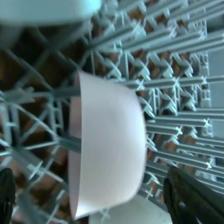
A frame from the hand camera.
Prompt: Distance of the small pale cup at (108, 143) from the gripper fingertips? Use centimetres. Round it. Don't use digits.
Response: four centimetres

